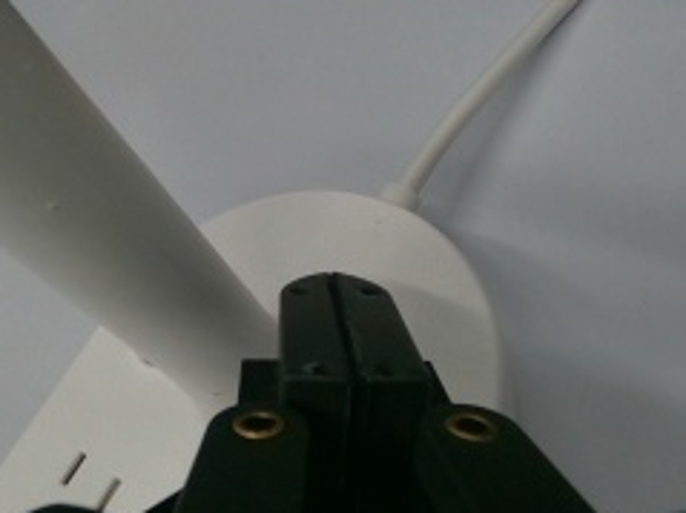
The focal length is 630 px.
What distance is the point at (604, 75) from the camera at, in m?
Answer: 0.188
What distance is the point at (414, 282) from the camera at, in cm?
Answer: 13.3
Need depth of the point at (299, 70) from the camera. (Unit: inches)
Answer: 9.2
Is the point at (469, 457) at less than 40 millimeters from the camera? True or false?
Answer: False
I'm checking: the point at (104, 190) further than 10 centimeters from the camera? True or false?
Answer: False
